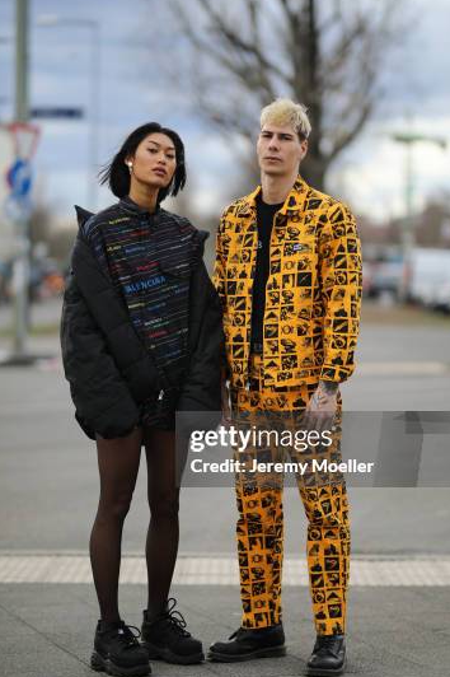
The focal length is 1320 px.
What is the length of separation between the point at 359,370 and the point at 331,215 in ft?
53.4

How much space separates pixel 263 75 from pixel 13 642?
30376 mm

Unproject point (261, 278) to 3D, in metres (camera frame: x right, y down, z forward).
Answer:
(0.13, -0.21, 4.60)

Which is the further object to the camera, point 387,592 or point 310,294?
point 387,592

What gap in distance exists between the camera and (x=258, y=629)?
474 cm

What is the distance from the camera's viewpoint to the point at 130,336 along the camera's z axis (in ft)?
14.5

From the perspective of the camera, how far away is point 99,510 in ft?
15.1

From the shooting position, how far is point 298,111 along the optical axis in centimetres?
464

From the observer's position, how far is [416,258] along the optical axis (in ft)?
190

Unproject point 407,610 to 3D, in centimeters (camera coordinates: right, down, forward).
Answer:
(77, 114, 554)

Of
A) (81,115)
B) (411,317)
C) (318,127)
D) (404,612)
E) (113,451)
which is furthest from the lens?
(411,317)

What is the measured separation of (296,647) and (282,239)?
1532 millimetres

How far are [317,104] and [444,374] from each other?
16054mm

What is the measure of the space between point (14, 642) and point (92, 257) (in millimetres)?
1503

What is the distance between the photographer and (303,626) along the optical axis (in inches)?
206

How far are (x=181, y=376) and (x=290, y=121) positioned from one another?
966mm

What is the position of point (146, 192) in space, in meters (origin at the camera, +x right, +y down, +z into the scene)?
(-0.28, -0.51, 4.64)

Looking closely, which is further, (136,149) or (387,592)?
(387,592)

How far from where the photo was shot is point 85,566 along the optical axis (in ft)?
21.0

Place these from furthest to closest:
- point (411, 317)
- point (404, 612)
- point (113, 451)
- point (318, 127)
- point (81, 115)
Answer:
point (411, 317)
point (318, 127)
point (81, 115)
point (404, 612)
point (113, 451)

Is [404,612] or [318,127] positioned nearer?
[404,612]

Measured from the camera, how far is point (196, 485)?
4700 millimetres

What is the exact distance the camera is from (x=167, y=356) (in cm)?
451
